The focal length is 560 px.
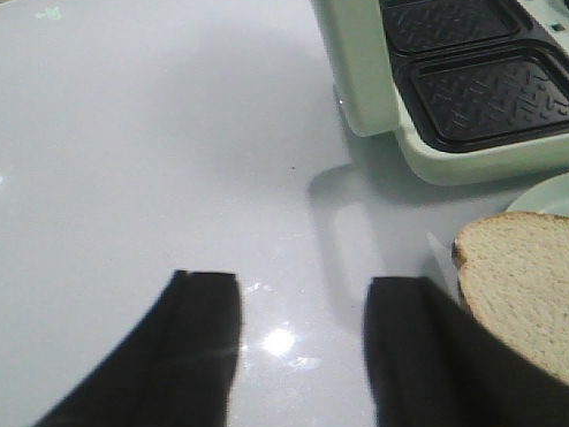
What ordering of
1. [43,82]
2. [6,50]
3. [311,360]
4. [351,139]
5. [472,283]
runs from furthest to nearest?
[6,50] → [43,82] → [351,139] → [311,360] → [472,283]

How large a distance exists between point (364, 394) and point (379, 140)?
8.88 inches

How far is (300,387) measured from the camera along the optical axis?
1.156 feet

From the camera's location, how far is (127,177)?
1.664 feet

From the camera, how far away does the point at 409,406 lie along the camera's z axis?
0.08 meters

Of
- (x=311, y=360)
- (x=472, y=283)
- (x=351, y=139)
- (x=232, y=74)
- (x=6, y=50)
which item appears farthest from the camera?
(x=6, y=50)

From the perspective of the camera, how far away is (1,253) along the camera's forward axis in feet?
1.53

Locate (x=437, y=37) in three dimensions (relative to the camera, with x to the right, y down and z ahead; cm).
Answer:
(13.5, -15.6, 49.0)

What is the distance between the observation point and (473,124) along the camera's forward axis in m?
0.41

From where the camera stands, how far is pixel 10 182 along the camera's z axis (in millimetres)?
526

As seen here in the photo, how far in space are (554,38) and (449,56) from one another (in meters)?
0.09

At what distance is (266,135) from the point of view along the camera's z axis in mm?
520

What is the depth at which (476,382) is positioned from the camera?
80 millimetres

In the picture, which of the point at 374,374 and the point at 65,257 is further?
the point at 65,257

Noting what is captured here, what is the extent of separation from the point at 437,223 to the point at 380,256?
5.1 cm

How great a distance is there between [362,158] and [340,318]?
15.5 cm

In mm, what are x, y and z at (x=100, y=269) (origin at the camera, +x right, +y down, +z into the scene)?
(-138, 42, 438)

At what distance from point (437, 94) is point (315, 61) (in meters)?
0.19

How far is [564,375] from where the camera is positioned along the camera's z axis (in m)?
0.29

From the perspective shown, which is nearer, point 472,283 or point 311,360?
point 472,283

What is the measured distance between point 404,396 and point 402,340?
13 millimetres

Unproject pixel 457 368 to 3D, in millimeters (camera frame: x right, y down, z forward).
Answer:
(26, 23, 85)

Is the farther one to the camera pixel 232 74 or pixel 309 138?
pixel 232 74
